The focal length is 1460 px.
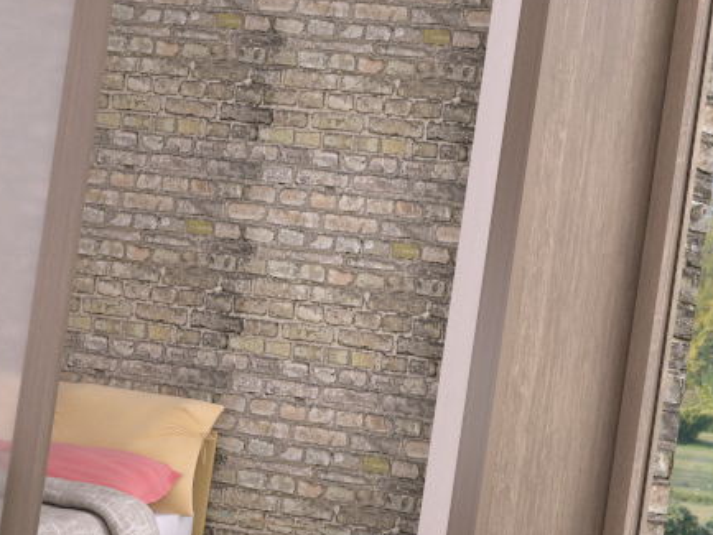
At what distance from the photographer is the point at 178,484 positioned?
649 centimetres

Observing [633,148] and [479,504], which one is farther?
[633,148]

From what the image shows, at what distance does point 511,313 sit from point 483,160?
1.53ft

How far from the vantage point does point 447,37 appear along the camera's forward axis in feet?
22.6

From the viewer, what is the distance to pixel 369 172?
22.6 feet

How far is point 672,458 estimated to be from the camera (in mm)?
3573

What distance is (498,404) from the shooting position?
3579mm

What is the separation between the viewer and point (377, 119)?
691 centimetres

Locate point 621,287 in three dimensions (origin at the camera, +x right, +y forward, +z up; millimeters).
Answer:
(672, 3772, -53)

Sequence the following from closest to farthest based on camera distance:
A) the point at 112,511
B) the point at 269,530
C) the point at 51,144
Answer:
1. the point at 51,144
2. the point at 112,511
3. the point at 269,530

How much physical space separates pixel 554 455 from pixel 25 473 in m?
1.47

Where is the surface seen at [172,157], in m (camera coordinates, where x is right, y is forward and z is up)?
(-0.89, 7.06, 0.53)

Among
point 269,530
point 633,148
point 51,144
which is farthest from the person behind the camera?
point 269,530

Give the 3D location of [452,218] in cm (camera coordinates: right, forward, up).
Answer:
(43, 679, 22)

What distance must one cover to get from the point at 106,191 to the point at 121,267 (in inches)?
15.0

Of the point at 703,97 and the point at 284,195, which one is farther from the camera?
the point at 284,195

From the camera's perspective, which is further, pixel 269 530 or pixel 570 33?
pixel 269 530

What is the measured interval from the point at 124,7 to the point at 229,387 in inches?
76.2

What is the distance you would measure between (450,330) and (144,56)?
3735 millimetres

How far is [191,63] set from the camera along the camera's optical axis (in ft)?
23.3

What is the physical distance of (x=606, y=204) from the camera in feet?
12.3

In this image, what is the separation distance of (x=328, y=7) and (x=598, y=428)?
12.3 feet

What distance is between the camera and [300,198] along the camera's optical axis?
22.7 feet
